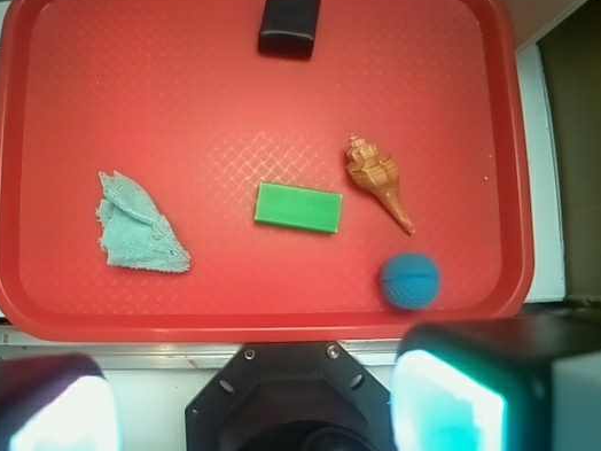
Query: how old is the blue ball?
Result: Can't tell the ball's age from a photo.
Query: the depth at the red tray at 28,102 in inches?
Result: The red tray at 28,102 sits about 10.8 inches away.
Query: How much farther into the scene does pixel 396,209 lie than the blue cloth at 142,226 in inches?
Result: About 1.5 inches further away.
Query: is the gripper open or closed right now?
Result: open, fingers wide apart
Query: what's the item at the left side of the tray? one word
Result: cloth
Query: Pixel 135,228 and pixel 556,40: which is further from the camera?
Result: Pixel 556,40 is the farther one.
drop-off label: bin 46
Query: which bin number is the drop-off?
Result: bin 46
